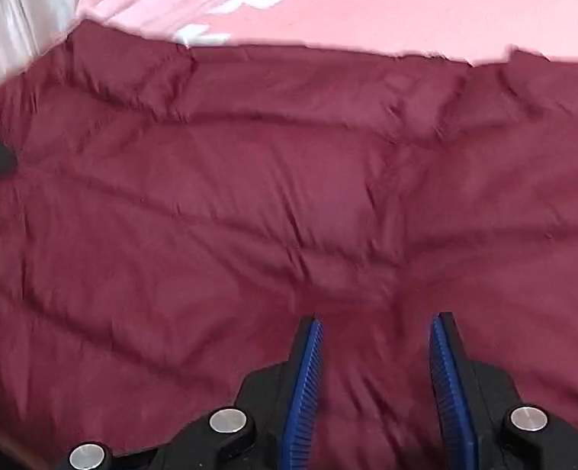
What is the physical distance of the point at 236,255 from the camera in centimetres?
17.2

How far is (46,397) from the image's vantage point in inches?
5.68

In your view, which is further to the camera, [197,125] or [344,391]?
[197,125]

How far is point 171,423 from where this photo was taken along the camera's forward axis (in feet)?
0.432

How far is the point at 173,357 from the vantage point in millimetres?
148

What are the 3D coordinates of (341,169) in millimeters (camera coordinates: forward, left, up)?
(183, -20, 25)

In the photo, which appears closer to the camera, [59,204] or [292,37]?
[59,204]

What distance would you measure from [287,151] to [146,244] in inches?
2.71

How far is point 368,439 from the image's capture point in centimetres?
11.7

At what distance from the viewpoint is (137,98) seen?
0.244 meters

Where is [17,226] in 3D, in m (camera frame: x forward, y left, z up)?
(0.199, 0.131, 0.003)

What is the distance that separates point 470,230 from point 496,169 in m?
0.030

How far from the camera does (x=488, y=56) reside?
0.312 m

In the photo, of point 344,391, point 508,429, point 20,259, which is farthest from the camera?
point 20,259

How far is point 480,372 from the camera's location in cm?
8.7

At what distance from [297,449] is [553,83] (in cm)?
19.0

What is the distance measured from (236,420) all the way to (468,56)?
323mm

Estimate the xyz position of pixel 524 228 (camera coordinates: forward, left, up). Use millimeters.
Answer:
(142, -77, 2)

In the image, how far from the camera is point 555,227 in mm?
138

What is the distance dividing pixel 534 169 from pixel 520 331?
2.67 inches

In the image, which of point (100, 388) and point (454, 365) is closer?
point (454, 365)

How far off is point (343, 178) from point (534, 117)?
8.6cm

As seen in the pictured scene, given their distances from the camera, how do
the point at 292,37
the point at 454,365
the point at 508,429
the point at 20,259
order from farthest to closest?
the point at 292,37 → the point at 20,259 → the point at 454,365 → the point at 508,429
